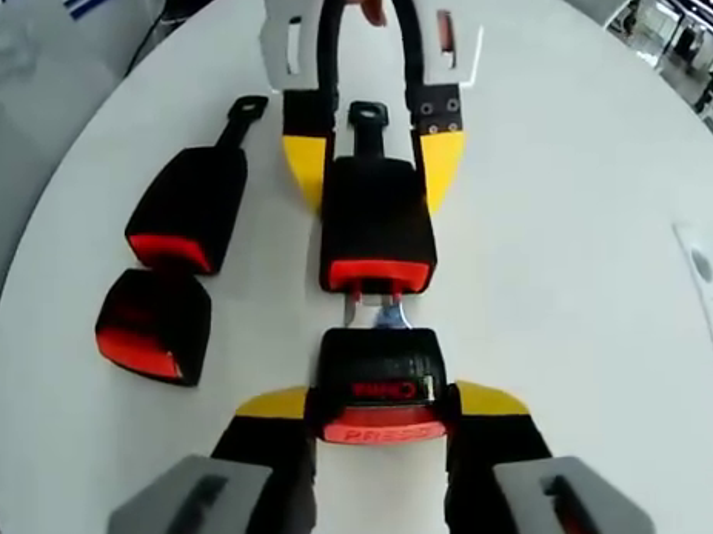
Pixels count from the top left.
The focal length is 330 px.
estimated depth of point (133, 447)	11.1 cm
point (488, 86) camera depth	26.3 cm
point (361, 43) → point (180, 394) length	34.8 cm
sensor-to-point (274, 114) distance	22.0 cm
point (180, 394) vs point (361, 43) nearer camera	point (180, 394)
